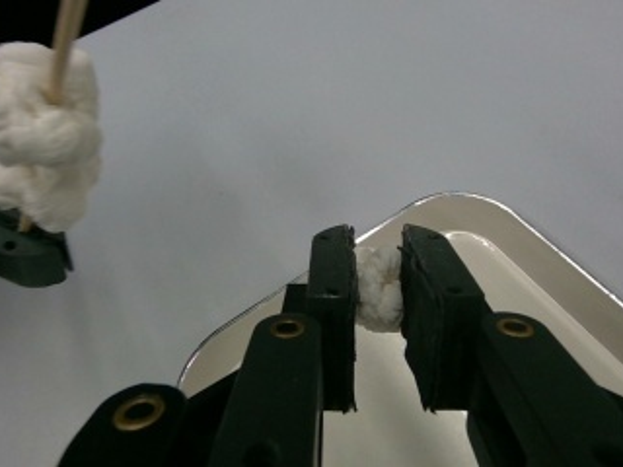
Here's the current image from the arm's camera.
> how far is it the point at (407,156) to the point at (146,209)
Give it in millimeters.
I get 144 mm.
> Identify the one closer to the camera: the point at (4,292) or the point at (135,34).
The point at (4,292) sits closer.
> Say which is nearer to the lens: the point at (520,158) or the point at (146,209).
That would be the point at (520,158).
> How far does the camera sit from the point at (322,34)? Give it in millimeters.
291 mm from the camera.
